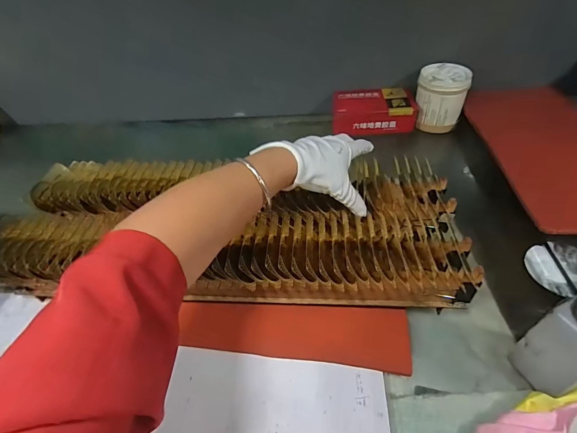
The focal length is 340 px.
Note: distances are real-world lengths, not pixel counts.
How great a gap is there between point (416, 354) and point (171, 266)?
302mm

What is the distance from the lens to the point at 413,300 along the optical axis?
0.394m

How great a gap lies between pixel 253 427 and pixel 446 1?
0.894 metres

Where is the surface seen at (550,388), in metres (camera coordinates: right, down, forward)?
(0.249, 0.163, 0.322)

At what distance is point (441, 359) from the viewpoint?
38.2 cm

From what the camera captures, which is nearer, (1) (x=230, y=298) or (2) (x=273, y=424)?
(2) (x=273, y=424)

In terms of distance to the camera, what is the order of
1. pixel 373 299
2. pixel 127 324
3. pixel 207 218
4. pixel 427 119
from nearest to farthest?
pixel 127 324
pixel 207 218
pixel 373 299
pixel 427 119

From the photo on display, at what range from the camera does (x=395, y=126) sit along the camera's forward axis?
69.3 cm

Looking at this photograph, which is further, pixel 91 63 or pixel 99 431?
pixel 91 63

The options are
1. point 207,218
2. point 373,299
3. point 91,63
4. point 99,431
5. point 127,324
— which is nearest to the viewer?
point 99,431

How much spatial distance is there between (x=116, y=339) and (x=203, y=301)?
0.254 metres

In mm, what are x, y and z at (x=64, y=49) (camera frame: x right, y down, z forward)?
(-519, -387, 785)

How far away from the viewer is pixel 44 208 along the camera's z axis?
0.502 meters

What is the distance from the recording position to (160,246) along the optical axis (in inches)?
9.13

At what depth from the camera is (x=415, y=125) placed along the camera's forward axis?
0.702 meters

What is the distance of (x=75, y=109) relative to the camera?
852 millimetres

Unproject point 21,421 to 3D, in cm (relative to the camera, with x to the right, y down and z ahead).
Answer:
(-11.0, 8.5, 14.0)

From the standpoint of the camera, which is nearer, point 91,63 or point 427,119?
point 427,119

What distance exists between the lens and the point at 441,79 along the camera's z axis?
0.626m

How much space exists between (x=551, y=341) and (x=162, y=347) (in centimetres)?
33.1

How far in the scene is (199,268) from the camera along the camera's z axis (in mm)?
278

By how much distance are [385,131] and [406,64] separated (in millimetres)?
270

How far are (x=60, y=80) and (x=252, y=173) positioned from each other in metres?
0.761
